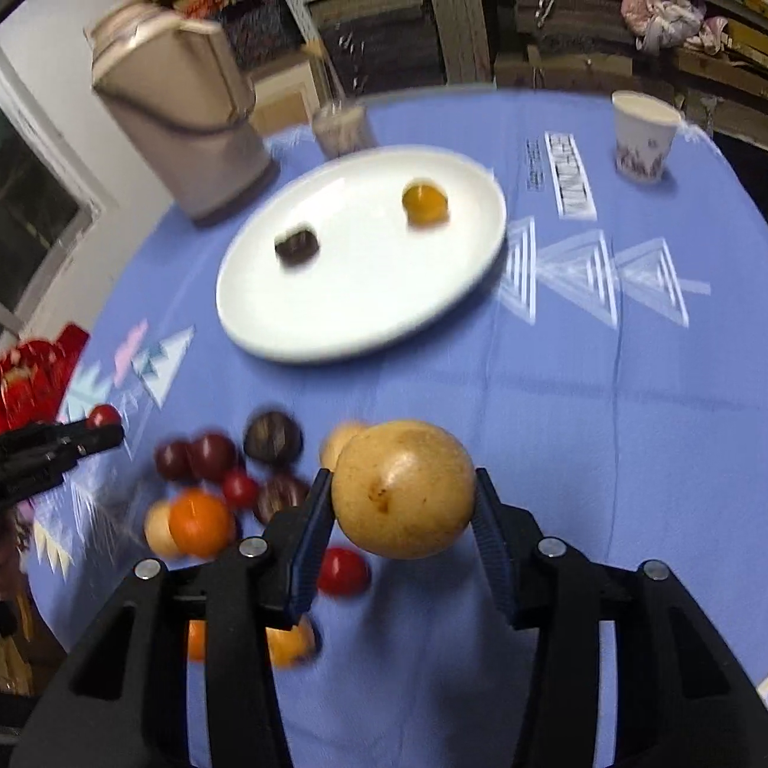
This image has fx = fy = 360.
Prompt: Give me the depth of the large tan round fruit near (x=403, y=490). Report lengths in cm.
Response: approximately 9.5 centimetres

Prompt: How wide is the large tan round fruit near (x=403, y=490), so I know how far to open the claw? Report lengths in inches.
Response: approximately 1.7 inches

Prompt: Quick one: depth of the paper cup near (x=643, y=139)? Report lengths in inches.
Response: approximately 8.7 inches

